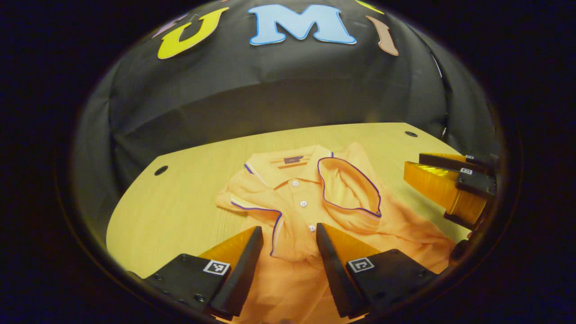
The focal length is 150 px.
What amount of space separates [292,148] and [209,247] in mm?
300

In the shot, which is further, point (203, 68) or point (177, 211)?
point (203, 68)

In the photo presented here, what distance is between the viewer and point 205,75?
0.332 metres

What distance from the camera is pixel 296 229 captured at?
13.7 centimetres

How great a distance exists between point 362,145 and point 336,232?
0.957 feet

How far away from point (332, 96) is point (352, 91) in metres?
0.082

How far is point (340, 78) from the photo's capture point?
0.373m

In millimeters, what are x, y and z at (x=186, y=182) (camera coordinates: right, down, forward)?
(-230, 46, 269)

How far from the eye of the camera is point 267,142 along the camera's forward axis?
40.5 centimetres

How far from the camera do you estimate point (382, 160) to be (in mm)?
265

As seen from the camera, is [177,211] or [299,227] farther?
[177,211]

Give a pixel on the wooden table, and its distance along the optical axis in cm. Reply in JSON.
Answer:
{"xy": [180, 198], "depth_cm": 22.5}

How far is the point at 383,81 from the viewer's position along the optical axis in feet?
1.197

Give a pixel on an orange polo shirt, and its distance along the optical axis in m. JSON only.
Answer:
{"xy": [306, 202], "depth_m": 0.185}

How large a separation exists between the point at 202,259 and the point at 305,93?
19.34 inches

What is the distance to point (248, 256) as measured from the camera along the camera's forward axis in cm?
8.2

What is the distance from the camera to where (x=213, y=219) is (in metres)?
0.183

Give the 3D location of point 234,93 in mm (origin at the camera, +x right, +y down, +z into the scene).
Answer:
(-169, -260, 385)

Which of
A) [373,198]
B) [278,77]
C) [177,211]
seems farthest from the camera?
[278,77]
